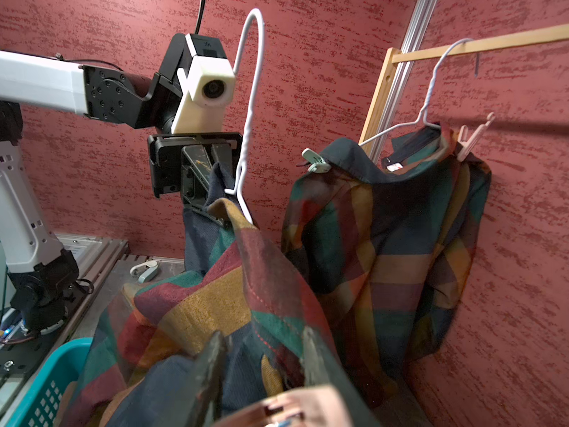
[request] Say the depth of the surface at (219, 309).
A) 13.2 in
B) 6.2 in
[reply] B
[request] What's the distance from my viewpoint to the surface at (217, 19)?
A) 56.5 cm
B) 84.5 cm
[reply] A
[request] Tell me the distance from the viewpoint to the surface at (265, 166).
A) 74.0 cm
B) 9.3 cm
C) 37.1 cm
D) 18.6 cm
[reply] A
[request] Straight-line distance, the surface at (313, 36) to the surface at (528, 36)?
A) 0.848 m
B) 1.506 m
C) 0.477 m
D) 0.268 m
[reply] C
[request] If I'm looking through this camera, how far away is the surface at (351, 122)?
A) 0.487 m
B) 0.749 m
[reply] B
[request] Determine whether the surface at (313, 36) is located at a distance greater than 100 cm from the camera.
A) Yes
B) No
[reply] B
